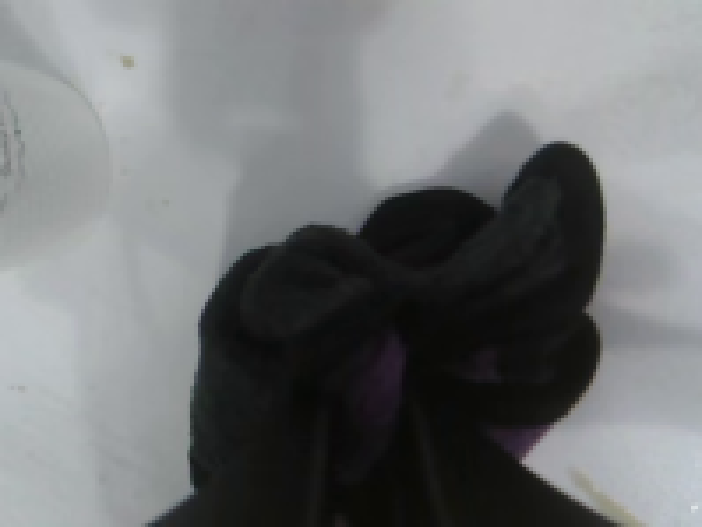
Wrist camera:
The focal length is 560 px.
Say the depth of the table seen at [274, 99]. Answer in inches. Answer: 5.4 inches
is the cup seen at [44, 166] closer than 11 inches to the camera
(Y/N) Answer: Y
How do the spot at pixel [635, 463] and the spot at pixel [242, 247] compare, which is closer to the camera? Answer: The spot at pixel [635, 463]
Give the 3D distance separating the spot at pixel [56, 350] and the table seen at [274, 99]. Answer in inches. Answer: 3.8 inches
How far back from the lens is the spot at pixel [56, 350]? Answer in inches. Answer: 6.5 inches
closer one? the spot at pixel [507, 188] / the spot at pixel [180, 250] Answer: The spot at pixel [507, 188]
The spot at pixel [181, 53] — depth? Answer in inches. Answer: 5.6 inches
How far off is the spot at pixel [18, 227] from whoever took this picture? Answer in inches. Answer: 5.2 inches
